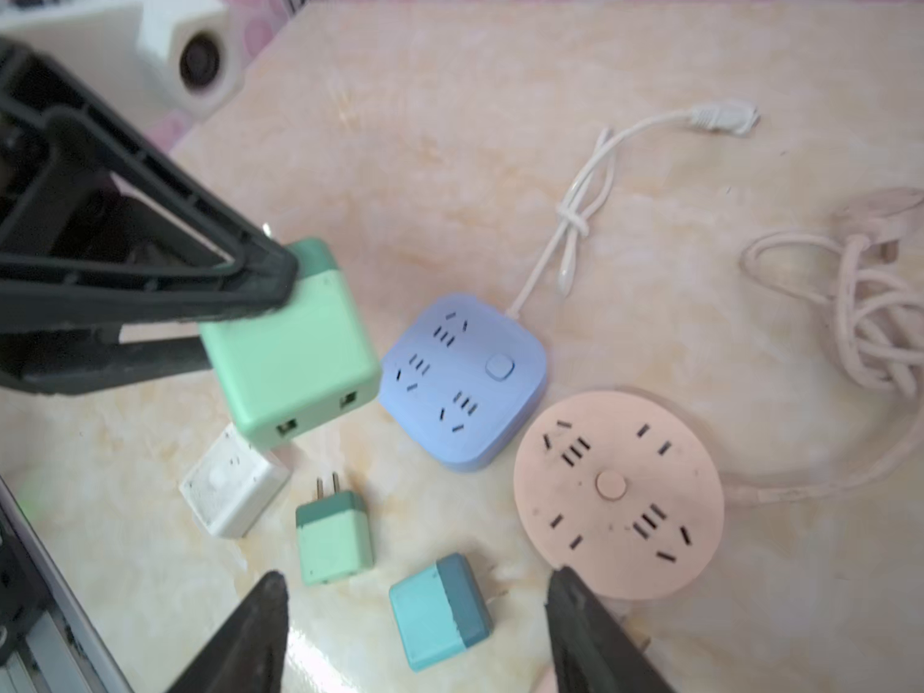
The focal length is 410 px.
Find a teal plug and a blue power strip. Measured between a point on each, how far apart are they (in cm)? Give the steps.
Teal plug: pixel (441, 611), depth: about 21.7 cm
Blue power strip: pixel (465, 378), depth: about 26.4 cm
Offset in the image plane: about 11.4 cm
Depth offset = 26.4 - 21.7 = 4.7 cm
Total distance = sqrt(offset in the image plane^2 + depth offset^2) = sqrt(11.4^2 + 4.7^2) = 12.3 cm
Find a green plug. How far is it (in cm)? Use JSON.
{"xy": [300, 346], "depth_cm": 10.8}
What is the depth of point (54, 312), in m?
0.093
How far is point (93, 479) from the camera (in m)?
0.361
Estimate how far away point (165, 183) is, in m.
0.110
